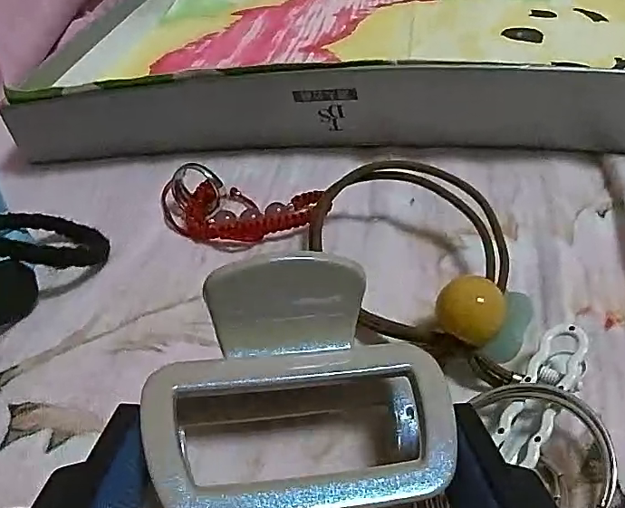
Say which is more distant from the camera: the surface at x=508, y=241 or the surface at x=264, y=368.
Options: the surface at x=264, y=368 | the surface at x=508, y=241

the surface at x=508, y=241

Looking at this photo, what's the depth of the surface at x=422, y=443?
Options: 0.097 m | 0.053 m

0.097 m

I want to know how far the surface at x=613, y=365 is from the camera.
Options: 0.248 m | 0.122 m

0.122 m

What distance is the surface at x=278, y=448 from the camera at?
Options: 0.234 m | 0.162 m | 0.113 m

0.113 m

